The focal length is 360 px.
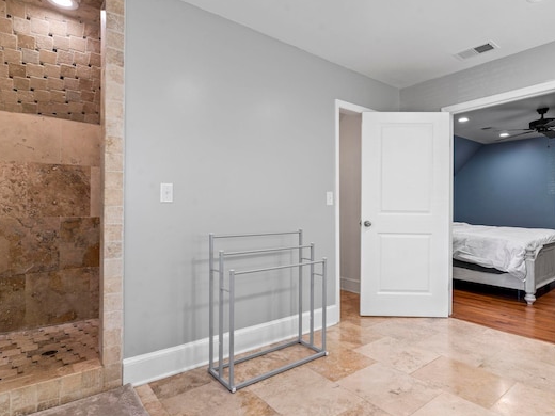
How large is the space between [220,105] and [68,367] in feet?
6.05

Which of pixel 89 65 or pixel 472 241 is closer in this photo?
pixel 89 65

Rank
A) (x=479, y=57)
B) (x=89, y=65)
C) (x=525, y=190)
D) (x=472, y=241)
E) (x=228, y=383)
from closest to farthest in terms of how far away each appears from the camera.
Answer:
(x=228, y=383), (x=89, y=65), (x=479, y=57), (x=472, y=241), (x=525, y=190)

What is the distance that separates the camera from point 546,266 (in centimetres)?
412

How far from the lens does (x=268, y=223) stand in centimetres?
273

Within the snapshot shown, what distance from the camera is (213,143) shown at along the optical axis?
7.97 feet

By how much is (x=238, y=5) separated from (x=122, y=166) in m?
1.30

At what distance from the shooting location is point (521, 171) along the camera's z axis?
6578mm

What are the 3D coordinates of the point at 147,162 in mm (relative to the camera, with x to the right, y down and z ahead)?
(-784, -275, 2146)

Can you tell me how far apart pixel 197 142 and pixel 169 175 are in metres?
0.30

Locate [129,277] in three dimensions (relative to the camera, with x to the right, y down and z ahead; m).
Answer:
(-0.87, 0.41, 2.09)

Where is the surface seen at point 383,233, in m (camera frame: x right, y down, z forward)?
(1.02, 0.24, 3.40)

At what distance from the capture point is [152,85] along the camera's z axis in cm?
216

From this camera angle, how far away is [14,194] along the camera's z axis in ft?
8.52

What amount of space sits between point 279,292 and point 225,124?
4.42 ft

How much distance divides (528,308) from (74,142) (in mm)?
4554

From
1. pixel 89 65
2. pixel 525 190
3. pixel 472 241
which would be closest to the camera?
pixel 89 65

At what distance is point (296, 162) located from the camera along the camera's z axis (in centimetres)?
291

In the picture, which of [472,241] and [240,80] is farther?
[472,241]

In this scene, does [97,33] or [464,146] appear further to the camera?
[464,146]

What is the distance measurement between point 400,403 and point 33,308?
8.66 ft

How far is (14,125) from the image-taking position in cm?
257

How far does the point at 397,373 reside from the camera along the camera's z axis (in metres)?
2.24
